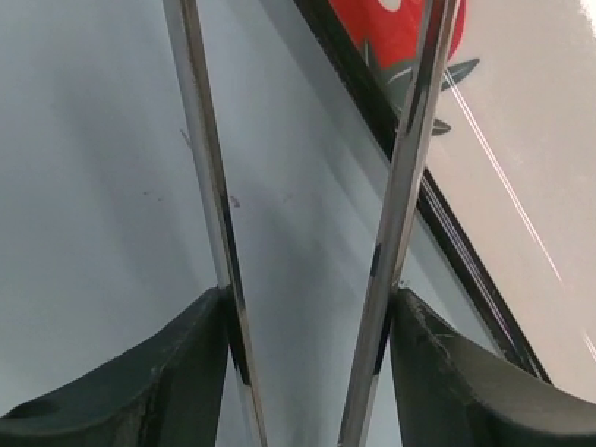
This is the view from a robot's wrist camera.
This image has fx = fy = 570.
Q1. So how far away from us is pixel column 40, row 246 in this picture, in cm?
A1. 16.6cm

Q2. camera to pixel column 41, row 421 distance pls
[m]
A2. 0.069m

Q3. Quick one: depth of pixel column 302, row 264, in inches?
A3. 6.4in

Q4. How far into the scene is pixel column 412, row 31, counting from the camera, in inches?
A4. 5.5in

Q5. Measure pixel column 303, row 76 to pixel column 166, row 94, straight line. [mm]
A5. 37mm

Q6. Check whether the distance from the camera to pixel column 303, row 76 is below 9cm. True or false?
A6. False

